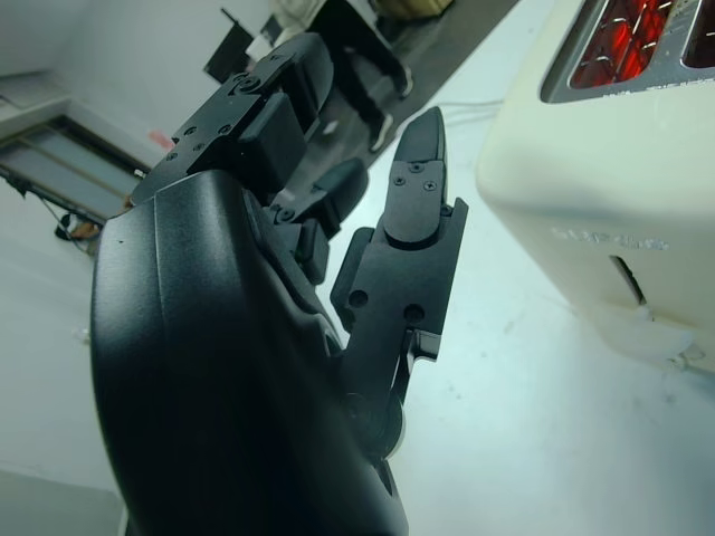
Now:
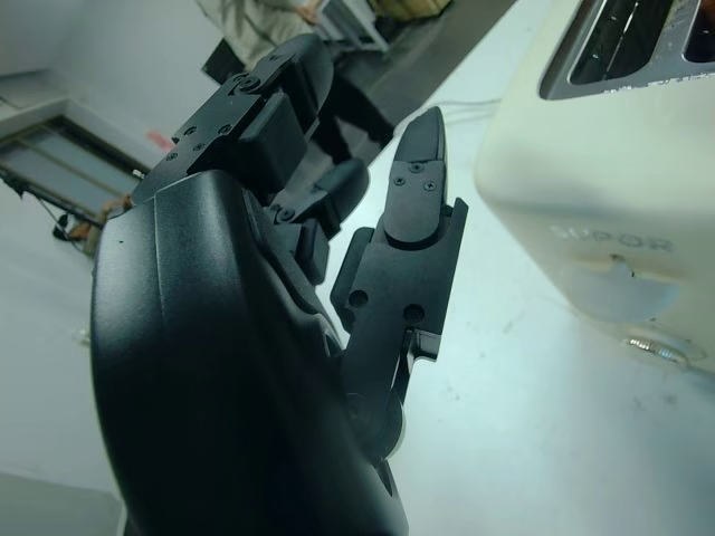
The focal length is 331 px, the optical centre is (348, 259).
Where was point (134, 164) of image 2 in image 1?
[136, 164]
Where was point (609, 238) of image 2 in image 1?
[608, 239]
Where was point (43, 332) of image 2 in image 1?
[45, 331]
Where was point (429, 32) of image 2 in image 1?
[431, 33]
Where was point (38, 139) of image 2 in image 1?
[40, 138]
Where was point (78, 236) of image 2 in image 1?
[80, 236]
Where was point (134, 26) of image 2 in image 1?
[136, 26]
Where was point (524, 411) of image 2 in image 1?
[525, 410]
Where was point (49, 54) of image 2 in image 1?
[51, 54]
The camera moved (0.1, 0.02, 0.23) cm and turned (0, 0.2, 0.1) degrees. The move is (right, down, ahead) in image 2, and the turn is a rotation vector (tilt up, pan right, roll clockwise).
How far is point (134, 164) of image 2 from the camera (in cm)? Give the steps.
In image 1: (136, 164)
Lens distortion: small
Without the rotation = (136, 164) rotated by (0, -0.2, -0.1) degrees = (134, 164)
Shift in x = 134 - 134 = 0 px, too small to triangulate
Depth ≈ 306.8 cm
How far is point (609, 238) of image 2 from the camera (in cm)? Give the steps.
In image 1: (608, 239)
Lens distortion: small
Without the rotation = (608, 239) rotated by (0, -0.2, -0.1) degrees = (606, 239)
Shift in x = 606 - 609 = -3 px, too small to triangulate
Depth ≈ 10.5 cm
